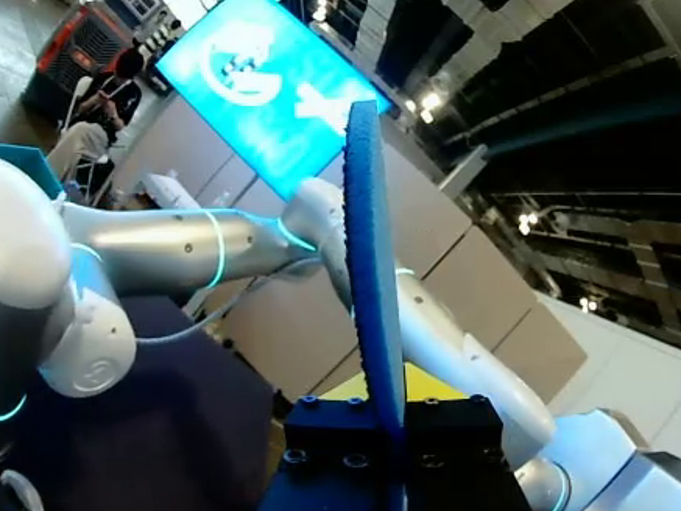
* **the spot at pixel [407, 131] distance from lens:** 698 centimeters.
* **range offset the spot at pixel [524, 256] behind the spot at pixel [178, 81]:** 558 centimeters.
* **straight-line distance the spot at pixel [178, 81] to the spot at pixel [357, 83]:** 87 centimeters.
